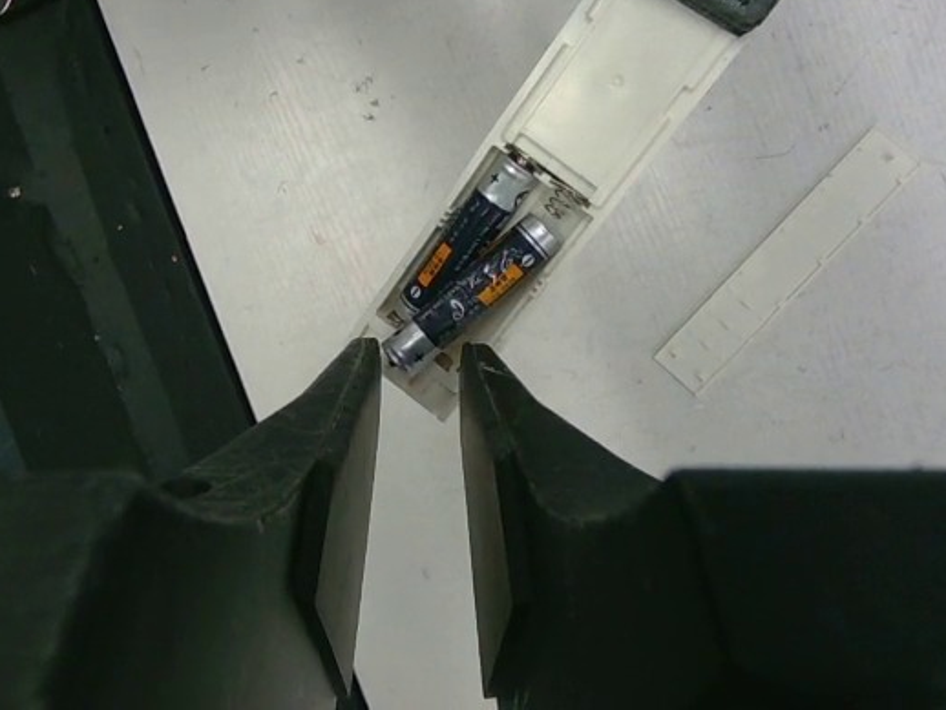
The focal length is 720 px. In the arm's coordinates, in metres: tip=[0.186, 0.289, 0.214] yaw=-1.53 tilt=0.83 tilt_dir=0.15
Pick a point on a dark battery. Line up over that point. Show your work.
Dark battery: pixel (526, 249)
Going straight down, the gripper lands at: (419, 356)
Offset right in the image ≈ 0.022 m
Offset up in the image ≈ 0.023 m
Image right, in the arm's axes = (cos(yaw), sin(yaw)) = (cos(-1.53), sin(-1.53)) = (0.041, -0.999)
Image up, in the arm's axes = (-sin(yaw), cos(yaw)) = (0.999, 0.041)
Move = offset right × image right + offset up × image up = 0.022 × (0.041, -0.999) + 0.023 × (0.999, 0.041) = (0.024, -0.021) m
New position = tip + move = (0.186, 0.289) + (0.024, -0.021) = (0.210, 0.268) m
Distance to move = √(0.024² + (-0.021)²) = 0.032 m
Already lined up (within 0.02 m)? 0.032 ≥ 0.02, so no
